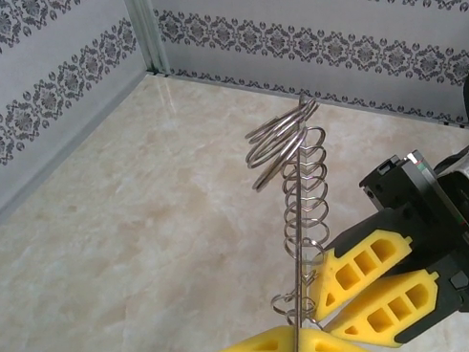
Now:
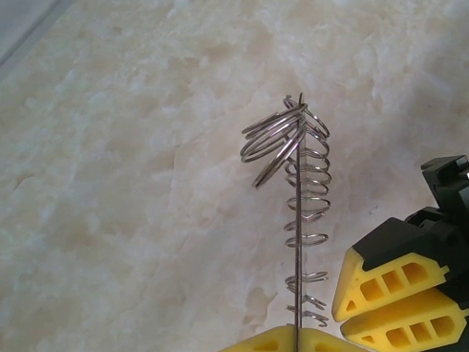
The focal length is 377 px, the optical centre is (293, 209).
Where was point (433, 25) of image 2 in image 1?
[333, 167]
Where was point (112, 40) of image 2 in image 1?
[67, 217]
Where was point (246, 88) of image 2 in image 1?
[188, 238]
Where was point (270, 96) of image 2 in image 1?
[209, 241]
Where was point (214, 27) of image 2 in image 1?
[156, 194]
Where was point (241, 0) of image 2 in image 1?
[178, 171]
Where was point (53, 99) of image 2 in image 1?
[9, 274]
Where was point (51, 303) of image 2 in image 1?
out of view
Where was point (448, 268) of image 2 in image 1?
moved
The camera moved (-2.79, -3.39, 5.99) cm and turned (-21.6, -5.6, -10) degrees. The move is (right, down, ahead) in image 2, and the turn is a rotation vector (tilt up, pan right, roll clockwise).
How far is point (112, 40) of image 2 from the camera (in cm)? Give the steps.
Match in image 1: (67, 217)
Lens distortion: small
Without the rotation = (67, 217) rotated by (21.6, 5.6, 10) degrees = (113, 34)
Disparity in y = 34 - 40 = -6 px, too small to triangulate
Depth ≈ 49.0 cm
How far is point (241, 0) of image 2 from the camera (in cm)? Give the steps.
Match in image 1: (178, 171)
Lens distortion: small
Without the rotation = (178, 171) rotated by (21.6, 5.6, 10) degrees = (228, -2)
Disparity in x = 228 - 241 = -13 px
Pixels from centre = 228 - 293 = -65 px
Depth = (focal length · move right - pixels from centre · move ahead) / disparity = (377 · (-2.79) - (-65) · 5.99) / (-13) = (-1051.83 - (-389.35)) / (-13) = -662.48 / (-13) = 51.0 cm
